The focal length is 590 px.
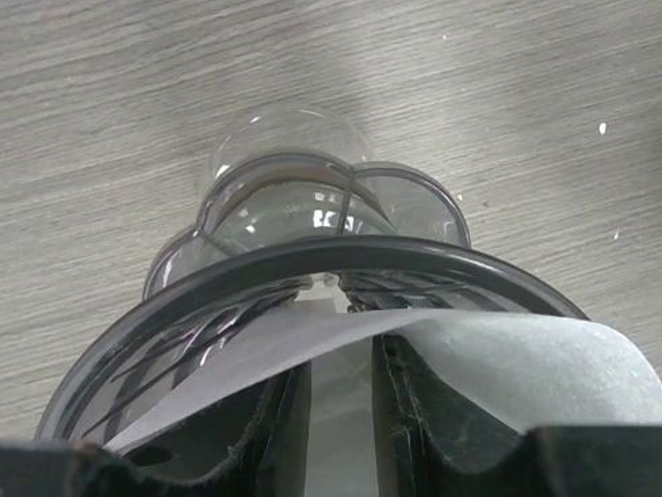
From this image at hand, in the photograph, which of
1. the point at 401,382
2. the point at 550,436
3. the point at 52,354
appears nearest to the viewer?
the point at 550,436

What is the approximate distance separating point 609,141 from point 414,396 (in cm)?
25.6

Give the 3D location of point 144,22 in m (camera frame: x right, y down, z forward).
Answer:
(-0.081, -0.098, 0.260)

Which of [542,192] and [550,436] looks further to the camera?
[542,192]

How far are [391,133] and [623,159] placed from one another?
12.6cm

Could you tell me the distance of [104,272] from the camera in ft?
0.99

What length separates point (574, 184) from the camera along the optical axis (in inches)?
12.02

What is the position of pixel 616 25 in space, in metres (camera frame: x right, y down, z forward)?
(0.138, -0.107, 0.277)

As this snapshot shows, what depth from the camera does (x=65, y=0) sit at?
255 millimetres

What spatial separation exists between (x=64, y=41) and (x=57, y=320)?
0.453 ft

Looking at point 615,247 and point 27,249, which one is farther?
point 615,247

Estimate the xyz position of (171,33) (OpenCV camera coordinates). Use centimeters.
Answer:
(-7.0, -9.5, 26.3)

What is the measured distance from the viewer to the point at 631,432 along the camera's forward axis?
0.03 metres

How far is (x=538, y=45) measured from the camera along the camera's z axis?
27.8cm

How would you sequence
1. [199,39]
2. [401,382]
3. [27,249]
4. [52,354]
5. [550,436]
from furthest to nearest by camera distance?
1. [52,354]
2. [27,249]
3. [199,39]
4. [401,382]
5. [550,436]

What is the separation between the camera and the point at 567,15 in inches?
10.79

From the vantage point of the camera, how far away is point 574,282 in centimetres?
32.7

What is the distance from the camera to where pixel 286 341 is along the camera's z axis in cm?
12.5

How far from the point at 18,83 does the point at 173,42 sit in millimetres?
71

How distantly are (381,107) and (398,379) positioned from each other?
0.20m

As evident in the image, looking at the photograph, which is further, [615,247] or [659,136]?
[615,247]

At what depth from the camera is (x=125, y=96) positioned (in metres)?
0.27

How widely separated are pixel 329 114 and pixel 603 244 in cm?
16.9
